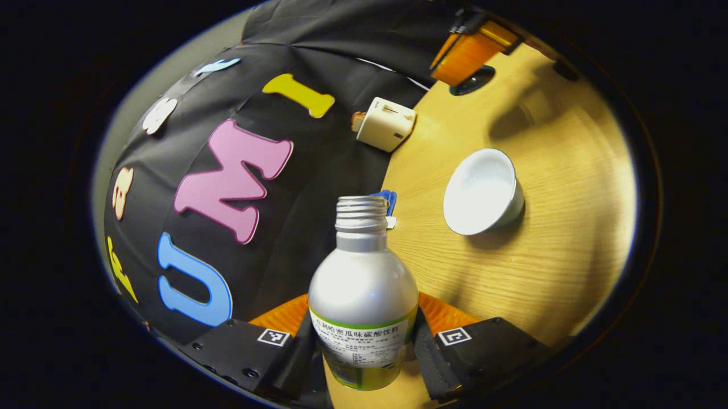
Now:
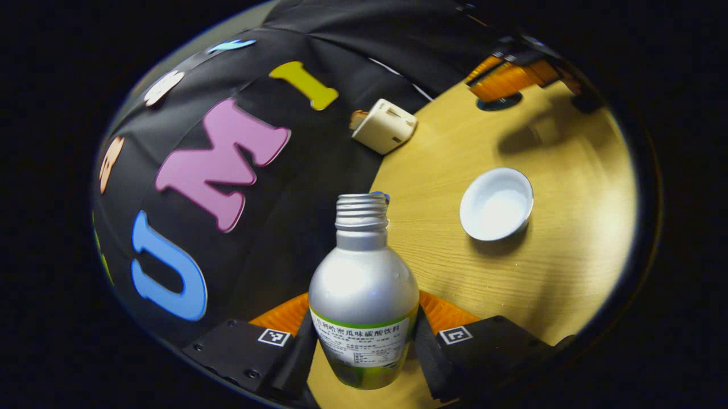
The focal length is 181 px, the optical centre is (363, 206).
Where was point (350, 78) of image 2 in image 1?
[344, 81]
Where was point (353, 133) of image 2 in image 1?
[356, 135]
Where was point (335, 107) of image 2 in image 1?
[334, 112]
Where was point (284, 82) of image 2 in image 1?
[278, 95]
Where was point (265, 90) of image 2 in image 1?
[261, 106]
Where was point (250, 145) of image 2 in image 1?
[256, 161]
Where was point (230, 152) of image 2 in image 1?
[238, 170]
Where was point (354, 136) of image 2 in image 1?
[358, 138]
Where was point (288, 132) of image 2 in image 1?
[290, 143]
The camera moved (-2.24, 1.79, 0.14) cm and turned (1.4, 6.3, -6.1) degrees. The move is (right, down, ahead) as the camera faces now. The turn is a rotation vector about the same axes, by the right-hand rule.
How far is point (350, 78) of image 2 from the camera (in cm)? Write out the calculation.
Same point in image 1: (344, 81)
Lens distortion: too large to triangulate
Depth by eye ≈ 47.2 cm
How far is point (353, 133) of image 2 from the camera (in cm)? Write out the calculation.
Same point in image 1: (356, 135)
Lens distortion: too large to triangulate
Depth by eye ≈ 56.4 cm
